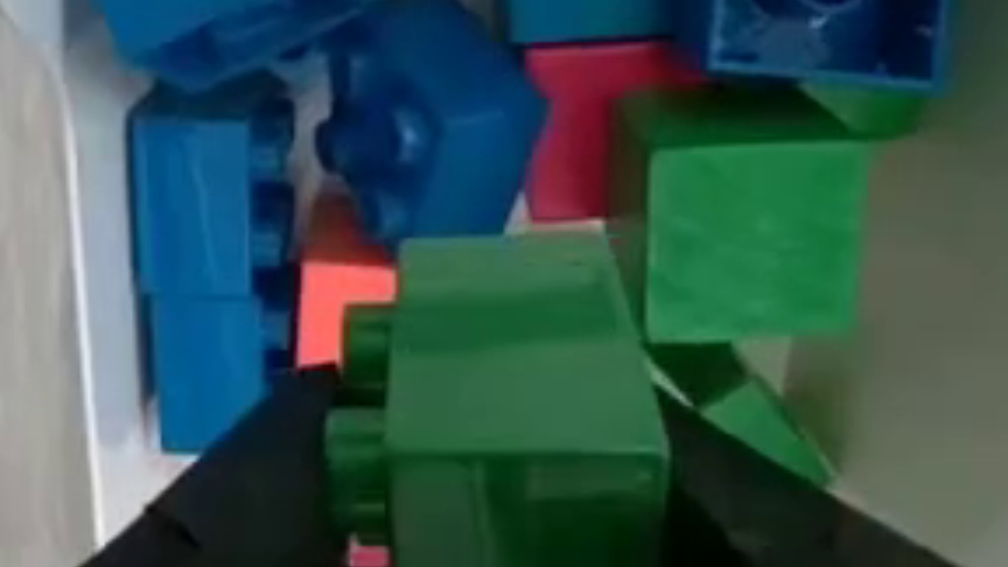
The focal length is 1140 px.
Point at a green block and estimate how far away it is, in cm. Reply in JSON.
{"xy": [743, 169], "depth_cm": 16.0}
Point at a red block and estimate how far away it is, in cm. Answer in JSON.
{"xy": [586, 71], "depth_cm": 17.8}
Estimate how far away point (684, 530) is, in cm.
7.9
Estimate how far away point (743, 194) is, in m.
0.161
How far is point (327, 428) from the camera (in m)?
0.086
